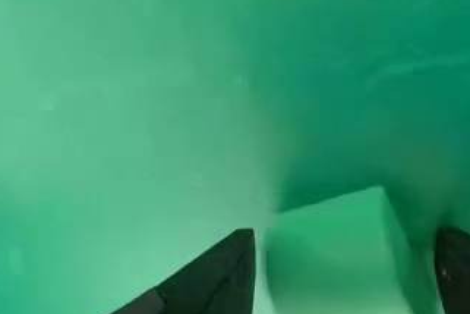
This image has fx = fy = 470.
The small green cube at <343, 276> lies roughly 15 mm from the fingertips.
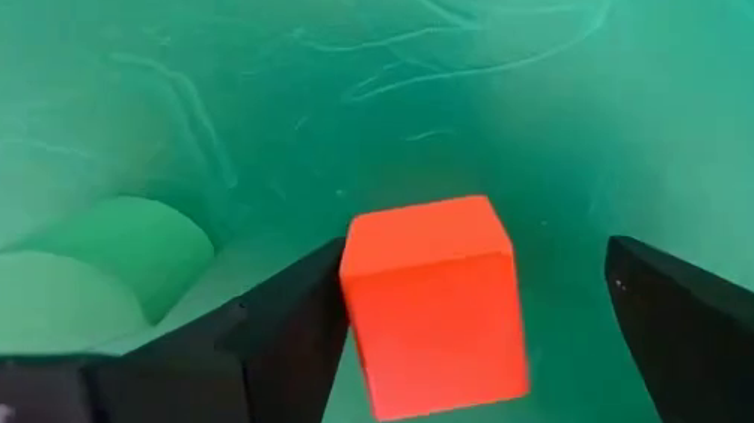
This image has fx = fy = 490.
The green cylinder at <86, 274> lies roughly 73 mm from the fingertips.
